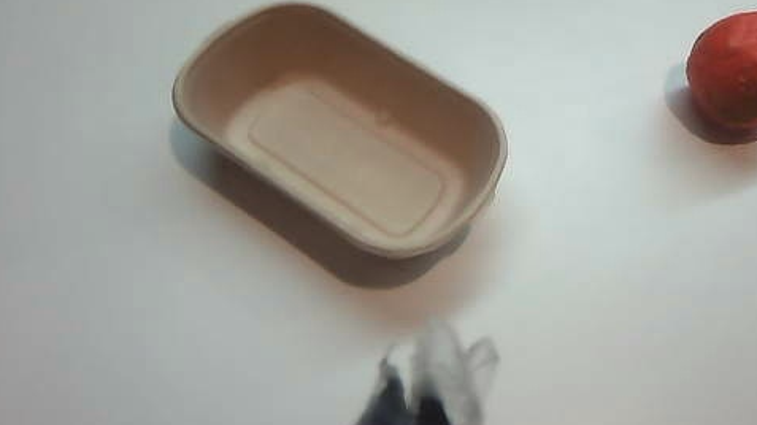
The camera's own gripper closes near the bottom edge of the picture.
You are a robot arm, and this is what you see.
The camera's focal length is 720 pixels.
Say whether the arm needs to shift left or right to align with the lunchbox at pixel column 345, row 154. It's left for the lunchbox at pixel column 345, row 154.
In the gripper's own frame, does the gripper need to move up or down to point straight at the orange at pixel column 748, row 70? In the gripper's own frame, the vertical direction toward the orange at pixel column 748, row 70 is down.
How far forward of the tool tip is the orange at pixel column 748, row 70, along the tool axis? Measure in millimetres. Still 328 millimetres.
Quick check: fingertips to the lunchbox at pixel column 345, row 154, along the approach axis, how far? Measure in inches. 12.2 inches in the pointing direction.
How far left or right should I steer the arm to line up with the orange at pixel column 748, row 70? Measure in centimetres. Just about 16.8 centimetres to the right.
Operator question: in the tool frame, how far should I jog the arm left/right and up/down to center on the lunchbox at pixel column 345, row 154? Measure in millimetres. Move 74 millimetres to the left and 153 millimetres down.
